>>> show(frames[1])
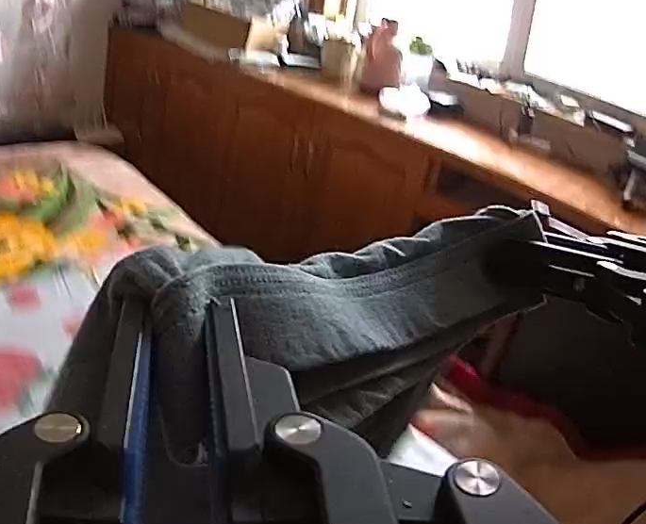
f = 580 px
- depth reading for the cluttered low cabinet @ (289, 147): 1691 millimetres.
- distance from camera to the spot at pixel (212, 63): 1787 millimetres.
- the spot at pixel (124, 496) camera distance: 69 millimetres.
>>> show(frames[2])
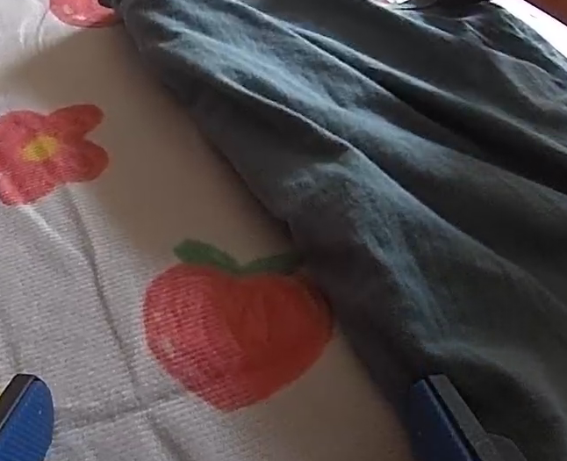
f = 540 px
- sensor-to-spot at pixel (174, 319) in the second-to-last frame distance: 112 millimetres.
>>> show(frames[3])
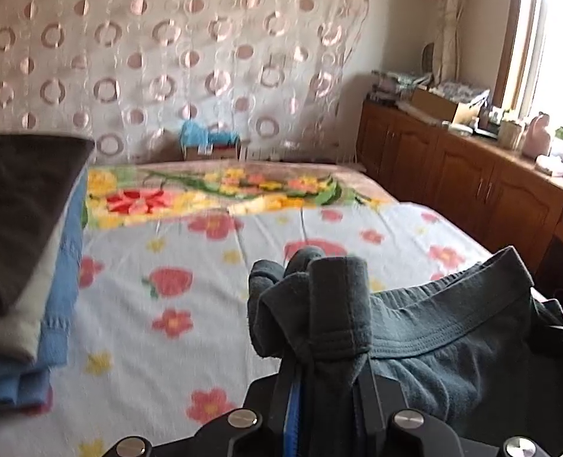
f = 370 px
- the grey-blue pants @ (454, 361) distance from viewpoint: 144 millimetres.
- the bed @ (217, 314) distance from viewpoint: 308 millimetres.
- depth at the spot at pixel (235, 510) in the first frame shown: 70 millimetres.
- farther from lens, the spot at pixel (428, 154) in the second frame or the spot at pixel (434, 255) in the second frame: The spot at pixel (428, 154) in the second frame.
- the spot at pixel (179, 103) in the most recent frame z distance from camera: 1885 millimetres.
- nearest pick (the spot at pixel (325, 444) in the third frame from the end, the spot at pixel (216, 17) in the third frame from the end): The spot at pixel (325, 444) in the third frame from the end.
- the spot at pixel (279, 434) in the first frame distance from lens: 79 millimetres.
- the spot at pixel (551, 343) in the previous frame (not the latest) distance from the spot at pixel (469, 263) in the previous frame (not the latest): 31 millimetres.
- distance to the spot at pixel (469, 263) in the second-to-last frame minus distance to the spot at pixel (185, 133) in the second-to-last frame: -50 millimetres.
